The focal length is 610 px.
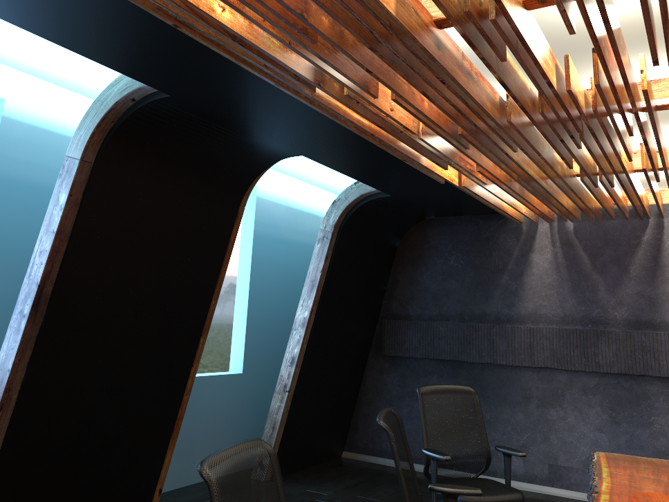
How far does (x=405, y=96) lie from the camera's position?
10.9ft

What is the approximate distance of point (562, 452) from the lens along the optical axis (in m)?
6.94

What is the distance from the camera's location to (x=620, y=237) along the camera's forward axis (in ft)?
22.4

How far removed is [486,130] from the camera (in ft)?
12.9

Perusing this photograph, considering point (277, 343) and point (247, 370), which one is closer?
point (247, 370)

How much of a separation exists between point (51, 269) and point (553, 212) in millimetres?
5316

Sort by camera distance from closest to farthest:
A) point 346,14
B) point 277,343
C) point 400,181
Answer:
point 346,14
point 400,181
point 277,343

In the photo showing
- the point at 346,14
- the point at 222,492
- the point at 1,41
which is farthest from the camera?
the point at 1,41

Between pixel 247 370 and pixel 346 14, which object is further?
pixel 247 370

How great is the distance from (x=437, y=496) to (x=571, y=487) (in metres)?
2.95

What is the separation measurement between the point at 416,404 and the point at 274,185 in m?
3.25

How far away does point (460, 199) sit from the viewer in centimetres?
666

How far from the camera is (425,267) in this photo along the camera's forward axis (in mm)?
7973

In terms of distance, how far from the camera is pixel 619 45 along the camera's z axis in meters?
2.68

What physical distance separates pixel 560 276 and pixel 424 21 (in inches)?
202

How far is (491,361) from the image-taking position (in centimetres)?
740

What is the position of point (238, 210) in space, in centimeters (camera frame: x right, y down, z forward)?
(-86, -36, 538)

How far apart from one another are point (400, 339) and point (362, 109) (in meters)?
4.86

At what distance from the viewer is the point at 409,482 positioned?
3.56 m

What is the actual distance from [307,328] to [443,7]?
4.96 metres

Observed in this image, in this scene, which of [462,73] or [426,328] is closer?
[462,73]

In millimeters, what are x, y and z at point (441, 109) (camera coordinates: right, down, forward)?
(629, -821, 3470)

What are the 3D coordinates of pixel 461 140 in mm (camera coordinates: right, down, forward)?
(874, -760, 4117)
